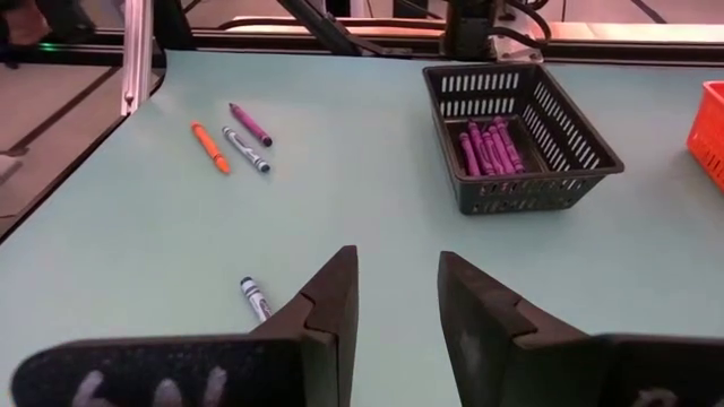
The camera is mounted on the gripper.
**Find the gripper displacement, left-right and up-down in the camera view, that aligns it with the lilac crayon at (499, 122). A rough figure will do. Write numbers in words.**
Twelve centimetres to the right / one centimetre up.

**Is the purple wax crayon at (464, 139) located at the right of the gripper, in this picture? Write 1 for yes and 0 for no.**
1

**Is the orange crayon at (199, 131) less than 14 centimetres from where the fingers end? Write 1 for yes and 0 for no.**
0

